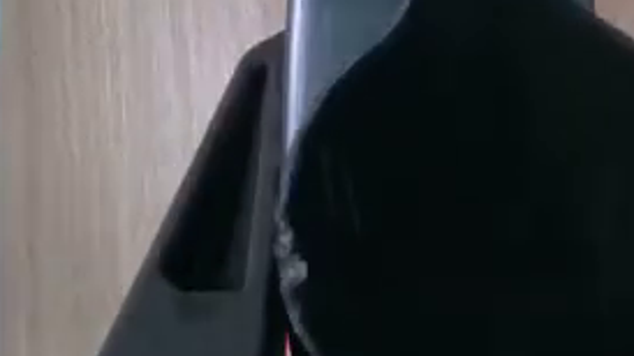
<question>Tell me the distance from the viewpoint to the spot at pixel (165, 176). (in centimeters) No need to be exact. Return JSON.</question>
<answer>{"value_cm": 32}</answer>
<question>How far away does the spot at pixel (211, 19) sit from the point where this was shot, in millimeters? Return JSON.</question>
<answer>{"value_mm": 361}</answer>
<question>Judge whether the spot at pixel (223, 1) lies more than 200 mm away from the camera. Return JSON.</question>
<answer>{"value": true}</answer>
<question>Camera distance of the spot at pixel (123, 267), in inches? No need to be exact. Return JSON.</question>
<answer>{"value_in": 12}</answer>
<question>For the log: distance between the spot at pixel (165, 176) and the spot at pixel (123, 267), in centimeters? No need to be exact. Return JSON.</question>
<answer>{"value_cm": 4}</answer>
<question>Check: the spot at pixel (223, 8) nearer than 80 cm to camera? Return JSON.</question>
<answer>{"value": true}</answer>
